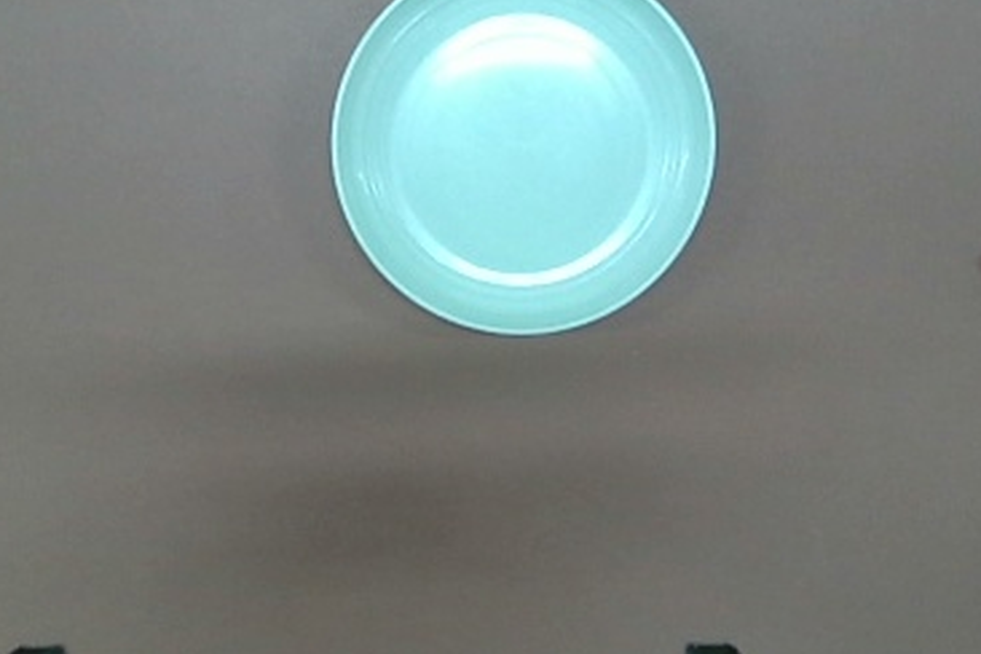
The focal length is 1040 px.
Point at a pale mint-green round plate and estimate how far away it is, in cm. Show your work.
Location: (524, 140)
Opposite edges: (333, 142), (714, 142)
Apparent size = 714 - 333 = 381 px
Actual size ≈ 19.8 cm
Depth = focal length * actual size / apparent size = 1040 * 19.8 / 381 = 54.0 cm
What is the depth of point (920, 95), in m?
0.56
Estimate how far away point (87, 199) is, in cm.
56.6
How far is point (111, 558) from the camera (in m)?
0.60
